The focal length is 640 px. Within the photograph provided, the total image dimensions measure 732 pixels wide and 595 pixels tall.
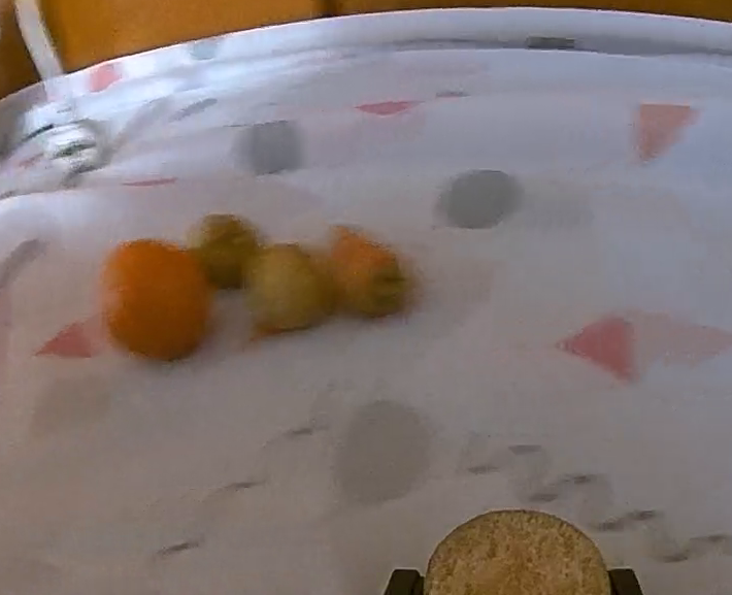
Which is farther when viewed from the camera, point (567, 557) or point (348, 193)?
point (348, 193)

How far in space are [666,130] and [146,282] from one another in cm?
19.3

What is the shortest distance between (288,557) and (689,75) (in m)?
0.298

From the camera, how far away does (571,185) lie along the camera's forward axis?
228 millimetres

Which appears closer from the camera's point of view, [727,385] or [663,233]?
[727,385]

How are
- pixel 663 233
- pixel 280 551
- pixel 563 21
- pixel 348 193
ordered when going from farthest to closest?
pixel 563 21 > pixel 348 193 > pixel 663 233 > pixel 280 551

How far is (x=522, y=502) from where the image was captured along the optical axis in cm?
13.6

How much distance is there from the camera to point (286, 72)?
15.14 inches

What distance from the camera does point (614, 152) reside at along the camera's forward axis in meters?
0.230

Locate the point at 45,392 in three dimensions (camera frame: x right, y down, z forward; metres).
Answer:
(-0.113, 0.027, 0.201)

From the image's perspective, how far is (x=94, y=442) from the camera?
0.585 ft

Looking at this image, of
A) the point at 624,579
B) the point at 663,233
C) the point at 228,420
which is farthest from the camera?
the point at 663,233

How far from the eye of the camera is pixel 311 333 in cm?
19.7

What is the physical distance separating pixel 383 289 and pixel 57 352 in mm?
125

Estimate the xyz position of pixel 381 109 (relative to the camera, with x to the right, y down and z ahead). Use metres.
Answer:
(0.004, -0.079, 0.259)

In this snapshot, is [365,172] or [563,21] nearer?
[365,172]

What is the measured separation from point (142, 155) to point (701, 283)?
26.8 centimetres

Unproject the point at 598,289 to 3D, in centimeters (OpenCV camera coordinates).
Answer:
(7.1, -0.4, 18.6)

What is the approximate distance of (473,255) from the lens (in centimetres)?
21.1

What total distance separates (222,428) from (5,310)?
0.147 metres

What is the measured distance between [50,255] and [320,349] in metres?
0.163

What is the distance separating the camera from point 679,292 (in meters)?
0.178

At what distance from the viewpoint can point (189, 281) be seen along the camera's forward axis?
19.1cm
